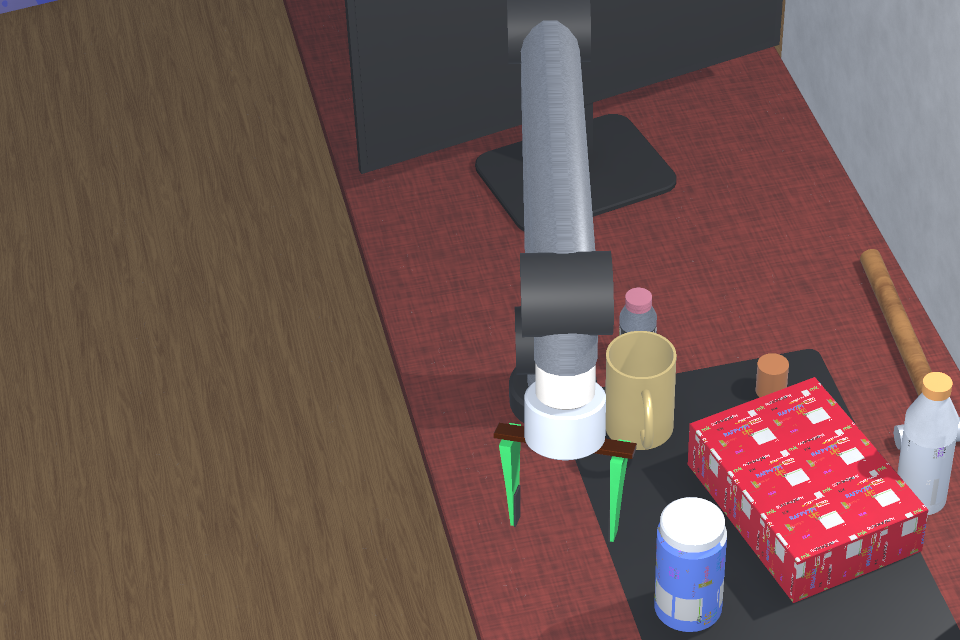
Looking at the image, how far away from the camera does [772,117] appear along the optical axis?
9.669 feet

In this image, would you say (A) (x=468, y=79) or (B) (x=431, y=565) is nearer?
(A) (x=468, y=79)

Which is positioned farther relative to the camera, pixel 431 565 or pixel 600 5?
pixel 431 565

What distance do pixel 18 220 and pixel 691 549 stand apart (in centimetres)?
211.5

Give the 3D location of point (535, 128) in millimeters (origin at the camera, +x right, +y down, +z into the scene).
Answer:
(53, -182, 2146)

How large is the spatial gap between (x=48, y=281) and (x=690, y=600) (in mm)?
1923

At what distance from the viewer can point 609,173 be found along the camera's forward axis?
112.45 inches

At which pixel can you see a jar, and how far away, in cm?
(690, 564), 224.3 cm

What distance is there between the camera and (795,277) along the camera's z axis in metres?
2.717

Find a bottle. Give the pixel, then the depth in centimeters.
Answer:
[930, 442], 235.5 centimeters

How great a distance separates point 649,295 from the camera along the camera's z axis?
255.4 cm

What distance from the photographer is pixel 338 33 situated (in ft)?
10.213

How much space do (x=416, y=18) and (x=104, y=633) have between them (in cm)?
119.2

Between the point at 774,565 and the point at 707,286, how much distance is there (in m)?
0.460

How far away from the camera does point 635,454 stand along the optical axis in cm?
250.9

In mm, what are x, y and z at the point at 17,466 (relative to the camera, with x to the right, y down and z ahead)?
(-733, 232, 3587)

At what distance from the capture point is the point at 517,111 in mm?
2755

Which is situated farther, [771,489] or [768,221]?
[768,221]

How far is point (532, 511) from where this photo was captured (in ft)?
8.040
